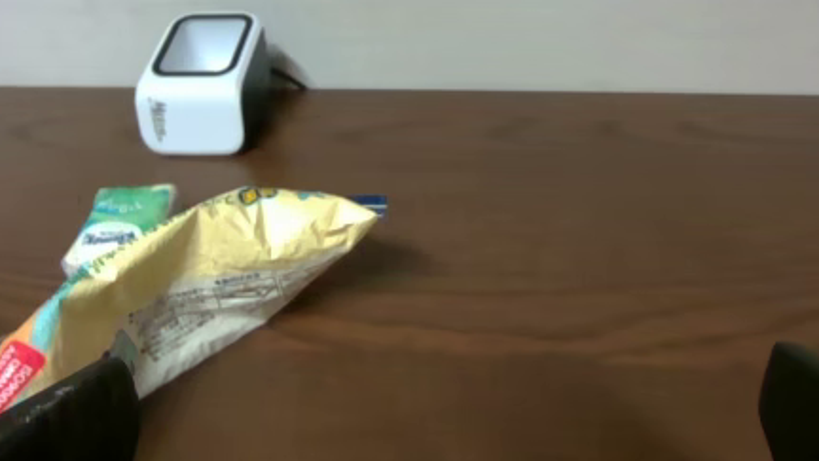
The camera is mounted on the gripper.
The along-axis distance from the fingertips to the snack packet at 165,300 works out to 16.1 cm.
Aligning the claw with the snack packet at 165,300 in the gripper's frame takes 12.5 cm to the left and 9.5 cm down.
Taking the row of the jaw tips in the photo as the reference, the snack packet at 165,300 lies above it.
